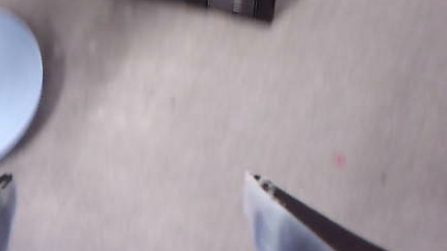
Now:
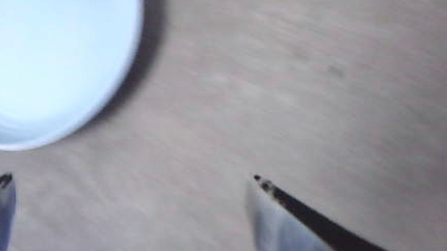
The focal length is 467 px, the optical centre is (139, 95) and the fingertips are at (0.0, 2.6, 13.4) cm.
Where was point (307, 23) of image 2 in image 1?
[154, 72]
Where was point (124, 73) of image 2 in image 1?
[33, 113]
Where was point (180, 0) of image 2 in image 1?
[72, 62]
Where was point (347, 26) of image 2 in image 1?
[179, 72]
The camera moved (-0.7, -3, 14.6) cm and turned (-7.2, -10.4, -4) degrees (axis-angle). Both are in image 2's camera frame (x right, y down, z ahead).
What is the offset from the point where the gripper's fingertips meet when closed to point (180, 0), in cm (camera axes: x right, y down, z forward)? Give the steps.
Same point in image 1: (72, 62)
Lens distortion: small, but the point shifts too little to triangulate reliably
Depth ≈ 36.2 cm
Right of the camera = (x − centre x) × depth / focal length = (180 − 139) × 36.2 / 467 = 3.2 cm
Down from the camera = (y − centre y) × depth / focal length = (0 − 95) × 36.2 / 467 = -7.4 cm
From the fingertips = (right, down, depth) − fingertips = (3.2, -7.4, 36.2) − (0.0, 2.6, 13.4) = (3.2, -10.0, 22.8) cm
Between the fingers? no
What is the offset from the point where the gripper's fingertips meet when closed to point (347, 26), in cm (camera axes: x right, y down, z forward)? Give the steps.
Same point in image 1: (179, 72)
Lens distortion: small
Corrected for the turn = (179, 72) rotated by (7.2, 10.4, 4) degrees = (272, 17)
Parallax in x = 272 − 347 = -75 px
Pixels from centre = 272 − 139 = 133 px
Depth = (focal length × move right − pixels from centre × move ahead) / parallax = (467 × (-0.7) − 133 × 14.6) / (-75) = (-326.9 − 1941.8) / (-75) = -2268.7 / (-75) = 30.2 cm
Right of the camera = (x − centre x) × depth / focal length = (347 − 139) × 30.2 / 467 = 13.5 cm
Down from the camera = (y − centre y) × depth / focal length = (26 − 95) × 30.2 / 467 = -4.5 cm
From the fingertips = (right, down, depth) − fingertips = (13.5, -4.5, 30.2) − (0.0, 2.6, 13.4) = (13.5, -7.1, 16.8) cm
Between the fingers? no
